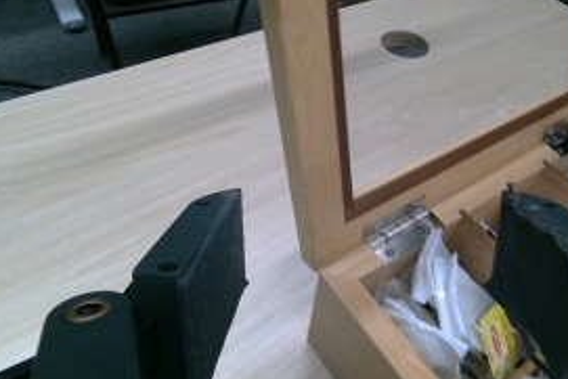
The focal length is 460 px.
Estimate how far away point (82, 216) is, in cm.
28.6
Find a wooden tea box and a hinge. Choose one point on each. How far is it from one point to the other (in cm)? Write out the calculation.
Wooden tea box: at (432, 97), depth ~ 21.5 cm
Hinge: at (397, 235), depth ~ 21.2 cm
Difference across the image ~ 6.7 cm
Depth difference = 21.5 - 21.2 = 0.3 cm
Straight-line distance = sqrt(difference across the image**2 + depth difference**2) = sqrt(6.7**2 + 0.3**2) = 6.7 cm
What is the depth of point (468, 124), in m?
0.233
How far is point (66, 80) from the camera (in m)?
1.291
